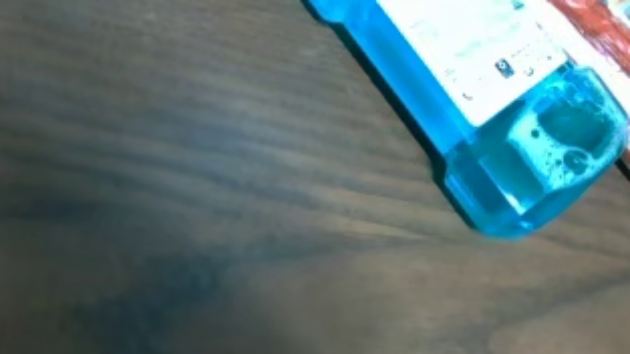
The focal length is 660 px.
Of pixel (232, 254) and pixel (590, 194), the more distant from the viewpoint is pixel (590, 194).
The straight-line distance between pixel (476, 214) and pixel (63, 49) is 0.14 m.
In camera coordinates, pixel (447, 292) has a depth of 0.22 m.
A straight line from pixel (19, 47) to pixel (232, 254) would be 0.08 m long.
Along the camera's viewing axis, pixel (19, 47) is 0.19 m out.
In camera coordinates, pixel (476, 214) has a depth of 0.22 m.
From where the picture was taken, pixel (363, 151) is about 0.23 m away.
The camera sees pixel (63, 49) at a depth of 0.20 m.
